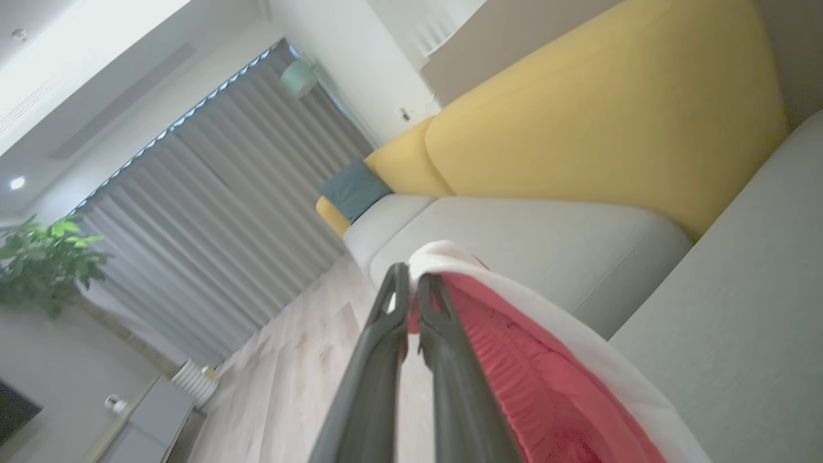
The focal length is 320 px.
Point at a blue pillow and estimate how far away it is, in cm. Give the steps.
Location: (355, 188)
Edge pixels: (335, 206), (374, 175)
Size in pixels = sqrt((374 - 335)**2 + (206 - 175)**2) = 50 px
Physical size ~ 42.4 cm
Depth = focal length * physical size / size in pixels = 320 * 42.4 / 50 = 271.4 cm
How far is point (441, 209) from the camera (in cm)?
140.8
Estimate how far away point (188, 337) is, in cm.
327.9
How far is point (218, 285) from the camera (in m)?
3.306
